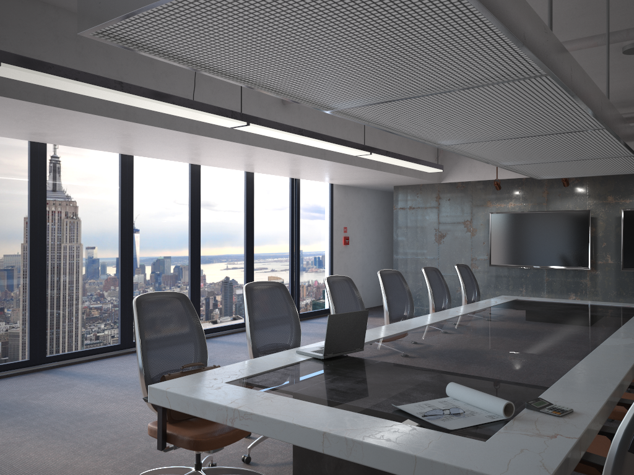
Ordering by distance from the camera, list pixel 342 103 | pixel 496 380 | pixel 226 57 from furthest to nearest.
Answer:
pixel 342 103 > pixel 496 380 > pixel 226 57

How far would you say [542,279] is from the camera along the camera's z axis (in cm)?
924

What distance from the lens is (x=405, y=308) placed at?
226 inches

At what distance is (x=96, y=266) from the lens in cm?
680

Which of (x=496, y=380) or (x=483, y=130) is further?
(x=483, y=130)

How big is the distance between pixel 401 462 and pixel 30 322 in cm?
549

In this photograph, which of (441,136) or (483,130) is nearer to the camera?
(483,130)

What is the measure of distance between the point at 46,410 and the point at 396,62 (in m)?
4.18

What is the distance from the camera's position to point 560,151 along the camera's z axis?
5.13 meters

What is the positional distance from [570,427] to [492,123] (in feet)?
7.69

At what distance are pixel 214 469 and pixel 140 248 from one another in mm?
4683

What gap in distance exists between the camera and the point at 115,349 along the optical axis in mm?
6999

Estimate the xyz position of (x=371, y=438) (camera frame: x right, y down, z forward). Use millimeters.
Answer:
(202, 748, 2044)

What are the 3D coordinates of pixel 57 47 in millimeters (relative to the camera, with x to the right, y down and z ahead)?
(-2078, -1522, 4404)

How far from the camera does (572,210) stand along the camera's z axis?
8839mm

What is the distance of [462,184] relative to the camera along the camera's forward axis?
10.1 meters

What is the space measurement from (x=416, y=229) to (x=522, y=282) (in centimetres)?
219

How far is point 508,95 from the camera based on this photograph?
10.3 ft

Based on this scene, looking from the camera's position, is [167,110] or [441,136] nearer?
[167,110]

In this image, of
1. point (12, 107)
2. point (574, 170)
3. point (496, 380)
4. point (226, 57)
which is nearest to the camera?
point (226, 57)

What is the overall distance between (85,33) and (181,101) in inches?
76.3

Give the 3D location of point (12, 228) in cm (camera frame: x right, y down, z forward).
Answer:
(-333, -10, 600)

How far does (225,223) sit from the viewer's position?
8.56 metres
